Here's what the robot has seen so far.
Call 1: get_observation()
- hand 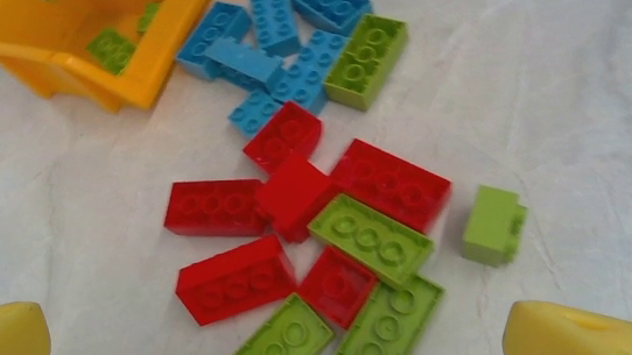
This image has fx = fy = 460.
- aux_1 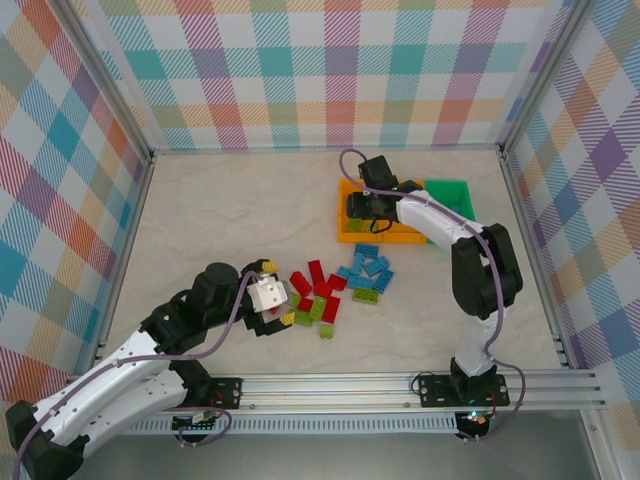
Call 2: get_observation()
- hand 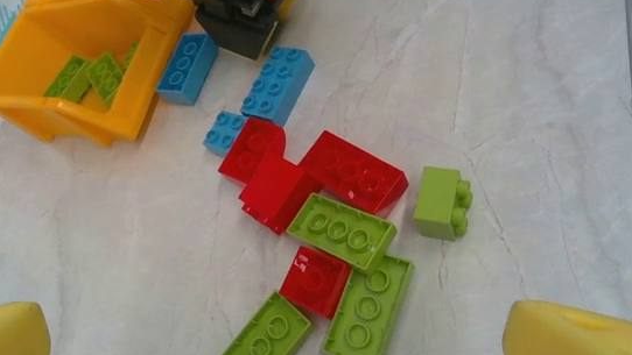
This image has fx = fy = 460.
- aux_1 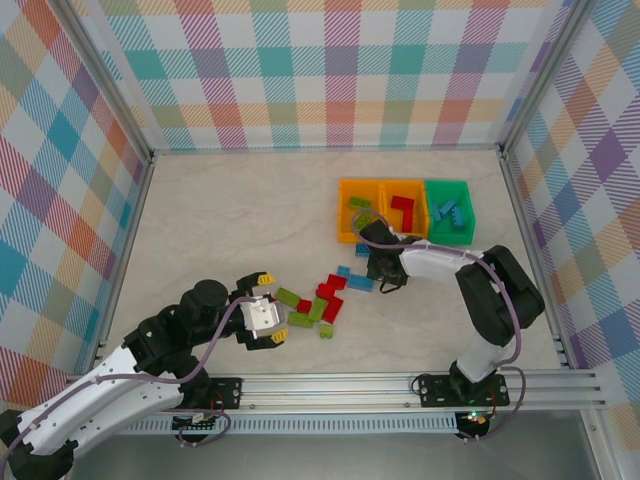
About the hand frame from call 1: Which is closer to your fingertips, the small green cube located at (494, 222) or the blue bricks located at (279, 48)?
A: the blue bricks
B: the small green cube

B

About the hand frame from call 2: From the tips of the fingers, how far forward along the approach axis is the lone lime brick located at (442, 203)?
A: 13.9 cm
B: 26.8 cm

A

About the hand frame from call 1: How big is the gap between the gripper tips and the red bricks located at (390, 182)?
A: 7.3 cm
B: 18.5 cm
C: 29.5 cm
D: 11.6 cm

B

